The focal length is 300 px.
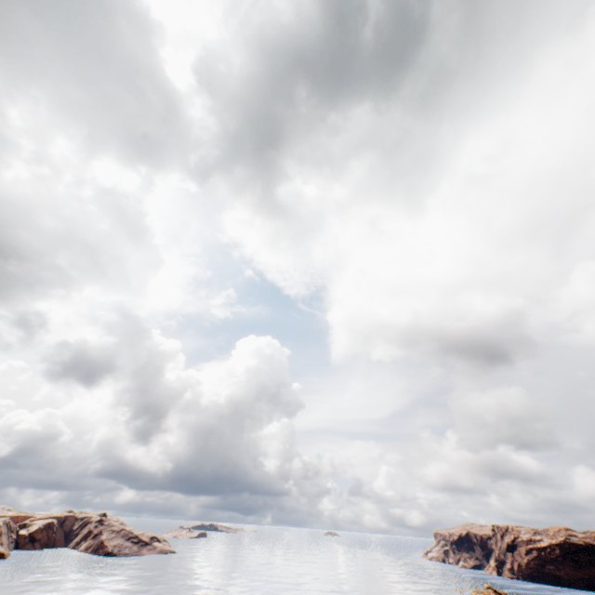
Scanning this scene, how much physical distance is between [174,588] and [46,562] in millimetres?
44899

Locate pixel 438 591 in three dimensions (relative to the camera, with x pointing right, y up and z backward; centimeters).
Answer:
(3637, -7597, -7681)

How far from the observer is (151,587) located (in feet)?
207

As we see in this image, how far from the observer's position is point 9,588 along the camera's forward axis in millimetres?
55500

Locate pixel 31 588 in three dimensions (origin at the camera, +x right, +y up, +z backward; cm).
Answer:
(-5089, -5551, -5684)

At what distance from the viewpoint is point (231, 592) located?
6309 centimetres

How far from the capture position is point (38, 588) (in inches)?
2226

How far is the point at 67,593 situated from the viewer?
5491 cm

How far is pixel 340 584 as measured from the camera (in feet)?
256

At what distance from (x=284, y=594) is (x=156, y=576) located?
32.9 meters

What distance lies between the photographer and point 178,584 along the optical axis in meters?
66.7

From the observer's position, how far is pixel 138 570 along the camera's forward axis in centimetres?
7806

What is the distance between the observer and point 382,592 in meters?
71.9

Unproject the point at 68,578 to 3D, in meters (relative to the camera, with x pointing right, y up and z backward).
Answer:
(-50.41, -61.86, -65.44)

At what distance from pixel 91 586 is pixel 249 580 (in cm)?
3541

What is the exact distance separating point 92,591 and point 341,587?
183ft
